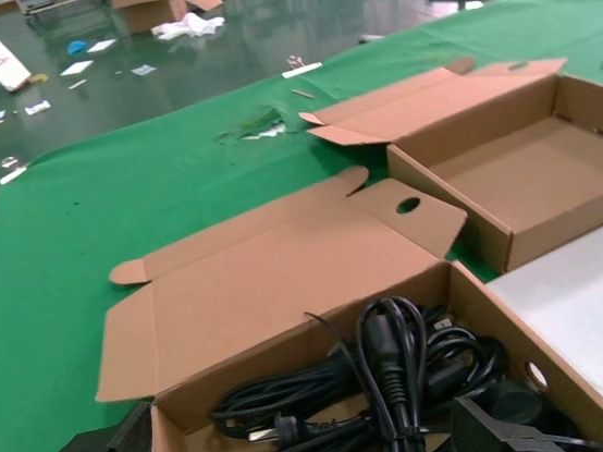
**Question:** Guess how far the spot at pixel (187, 65) is from the lens. [inches] Leave out the unit.
**Answer:** 129.4

**Question:** Guess how far the spot at pixel (484, 202) is from the lens. [inches] Leave out the unit.
**Answer:** 17.9

**Question:** Compare the depth of the spot at pixel (44, 258) and the spot at pixel (251, 0). Which is farther?
**Answer:** spot at pixel (251, 0)

**Question:** If you measured from the camera, how much farther would the spot at pixel (85, 11) be than the spot at pixel (200, 292), in inches? Leave out the unit.
**Answer:** 191.9

**Question:** The spot at pixel (319, 361) — depth, in inches? Leave out the unit.
**Answer:** 12.9

**Question:** Measure the straight-line distance from the spot at pixel (200, 292) to the spot at pixel (85, 11). [inches] Leave out the unit.
**Answer:** 243.5

